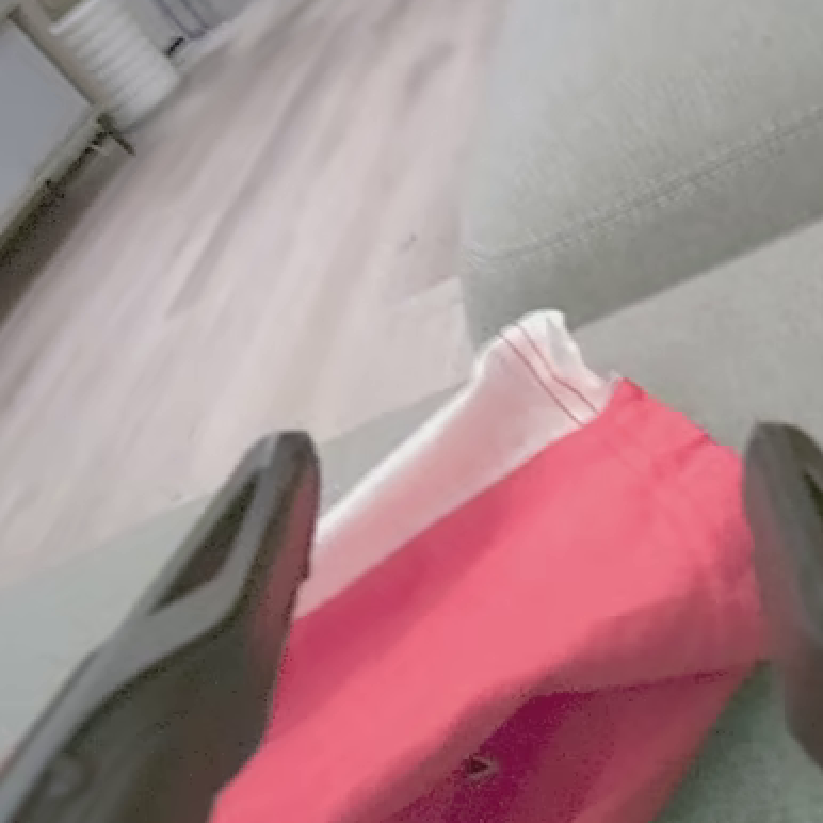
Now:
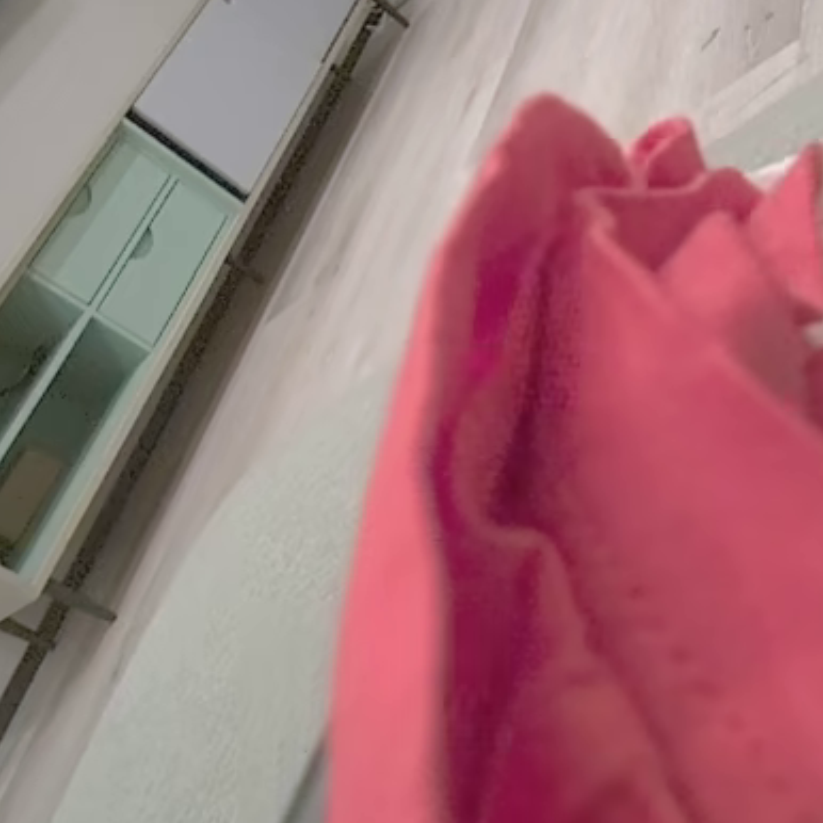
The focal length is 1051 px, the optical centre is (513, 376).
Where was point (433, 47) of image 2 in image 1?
[154, 184]
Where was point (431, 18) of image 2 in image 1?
[158, 152]
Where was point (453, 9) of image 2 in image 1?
[180, 149]
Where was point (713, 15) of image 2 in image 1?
[413, 221]
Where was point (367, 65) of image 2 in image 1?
[84, 185]
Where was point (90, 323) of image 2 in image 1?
out of view
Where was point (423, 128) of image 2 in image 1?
[127, 267]
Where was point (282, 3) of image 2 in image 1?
out of view
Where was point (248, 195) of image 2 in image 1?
out of view
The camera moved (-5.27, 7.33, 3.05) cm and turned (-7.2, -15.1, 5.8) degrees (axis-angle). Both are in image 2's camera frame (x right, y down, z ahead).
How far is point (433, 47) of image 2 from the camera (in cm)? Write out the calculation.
Same point in image 1: (154, 184)
Lens distortion: small
Corrected for the turn = (154, 184) rotated by (7.2, 15.1, -5.8) degrees = (415, 81)
Disparity in y = 81 - 47 = 34 px
Pixels from centre = 81 - 376 = -295 px
Depth = (focal length · move down - pixels from centre · move ahead) / disparity = (1051 · 7.33 - (-295) · 3.05) / 34 = (7703.83 - (-899.75)) / 34 = 8603.58 / 34 = 253.0 cm
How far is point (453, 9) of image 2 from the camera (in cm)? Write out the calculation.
Same point in image 1: (180, 149)
Lens distortion: small
Corrected for the turn = (180, 149) rotated by (7.2, 15.1, -5.8) degrees = (434, 42)
Disparity in y = 42 - 9 = 33 px
Pixels from centre = 42 - 376 = -334 px
Depth = (focal length · move down - pixels from centre · move ahead) / disparity = (1051 · 7.33 - (-334) · 3.05) / 33 = (7703.83 - (-1018.7)) / 33 = 8722.53 / 33 = 264.3 cm
